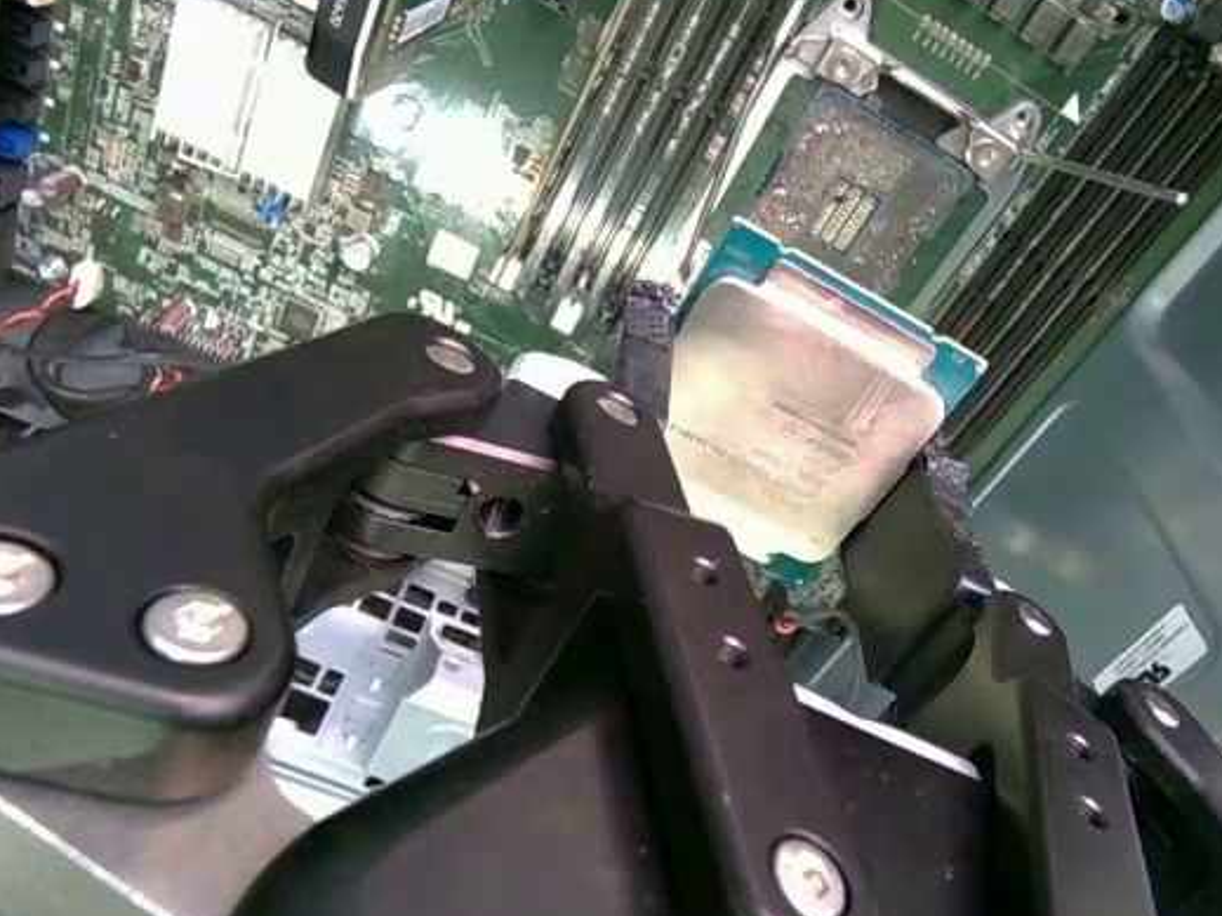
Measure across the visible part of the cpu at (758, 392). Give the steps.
True size ~ 4.3 cm
Endpoints: (671, 340), (899, 477)
Size in pixels = sqrt((899 - 671)**2 + (477 - 340)**2) = 266 px
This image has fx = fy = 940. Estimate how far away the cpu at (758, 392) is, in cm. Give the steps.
Distance from the camera = focal length * true size / size in pixels = 940 * 4.3 / 266 = 15.2 cm
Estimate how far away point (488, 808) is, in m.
0.063
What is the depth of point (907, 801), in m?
0.084
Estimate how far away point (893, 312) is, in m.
0.141
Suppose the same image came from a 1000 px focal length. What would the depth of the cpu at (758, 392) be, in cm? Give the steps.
Distance from the camera = focal length * true size / size in pixels = 1000 * 4.3 / 266 = 16.2 cm
